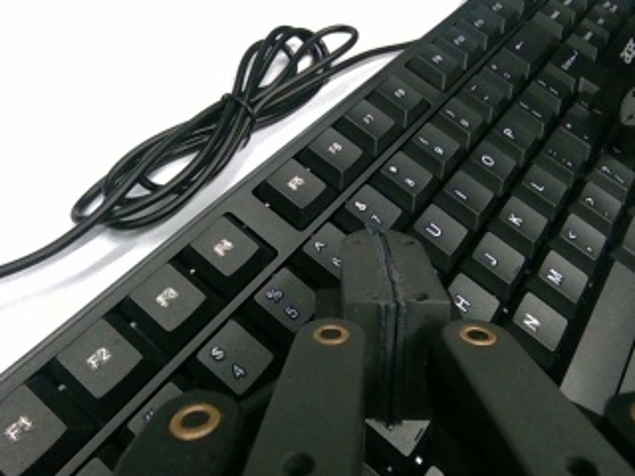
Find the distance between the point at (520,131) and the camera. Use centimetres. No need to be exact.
approx. 16 cm

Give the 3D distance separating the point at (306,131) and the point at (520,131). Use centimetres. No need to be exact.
approx. 8 cm

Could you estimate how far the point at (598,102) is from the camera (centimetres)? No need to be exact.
approx. 17 cm

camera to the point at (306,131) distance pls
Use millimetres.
approx. 142 mm

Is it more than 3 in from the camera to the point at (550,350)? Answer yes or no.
yes

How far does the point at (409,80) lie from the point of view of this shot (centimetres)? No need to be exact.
approx. 16 cm

